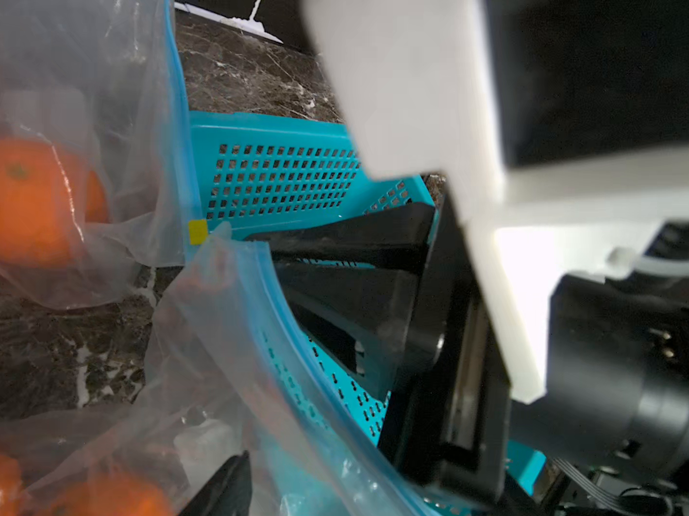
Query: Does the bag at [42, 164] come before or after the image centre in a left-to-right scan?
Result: before
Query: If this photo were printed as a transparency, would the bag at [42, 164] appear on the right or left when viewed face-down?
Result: right
